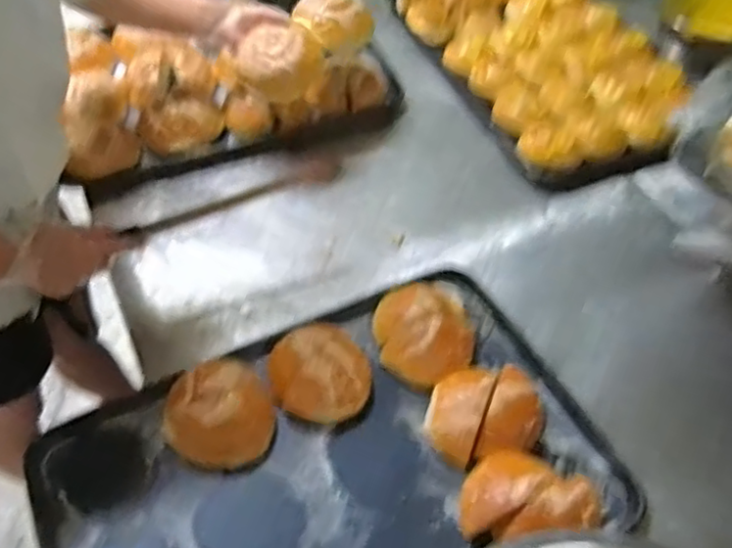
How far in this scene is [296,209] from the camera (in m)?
1.013

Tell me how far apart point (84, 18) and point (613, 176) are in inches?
37.51

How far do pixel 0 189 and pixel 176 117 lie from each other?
0.380 m

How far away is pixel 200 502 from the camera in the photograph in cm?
73.9

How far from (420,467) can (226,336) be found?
0.308 metres

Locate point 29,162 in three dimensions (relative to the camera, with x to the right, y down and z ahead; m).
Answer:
(-0.383, -0.127, 0.759)

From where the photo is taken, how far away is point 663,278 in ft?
3.118

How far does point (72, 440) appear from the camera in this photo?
762 mm

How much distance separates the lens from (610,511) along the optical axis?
2.454 feet

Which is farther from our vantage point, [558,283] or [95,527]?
[558,283]

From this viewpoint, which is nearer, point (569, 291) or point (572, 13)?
point (569, 291)

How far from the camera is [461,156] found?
1.094 metres

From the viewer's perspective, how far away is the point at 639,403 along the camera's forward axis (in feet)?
2.797

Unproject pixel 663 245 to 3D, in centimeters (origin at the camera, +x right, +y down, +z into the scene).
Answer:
(43.9, -4.3, 98.4)

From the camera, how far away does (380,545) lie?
0.730m

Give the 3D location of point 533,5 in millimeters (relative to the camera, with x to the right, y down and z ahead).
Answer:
(326, -523, 1298)

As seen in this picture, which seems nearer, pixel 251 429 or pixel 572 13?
pixel 251 429

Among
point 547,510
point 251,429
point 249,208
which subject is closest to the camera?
point 547,510

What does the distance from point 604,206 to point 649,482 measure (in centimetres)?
43.1

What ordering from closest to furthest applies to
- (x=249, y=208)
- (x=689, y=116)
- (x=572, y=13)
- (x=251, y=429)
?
(x=251, y=429) → (x=689, y=116) → (x=249, y=208) → (x=572, y=13)

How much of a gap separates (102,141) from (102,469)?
1.712ft

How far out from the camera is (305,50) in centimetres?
96.5

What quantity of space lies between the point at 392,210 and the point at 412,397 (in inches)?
12.49
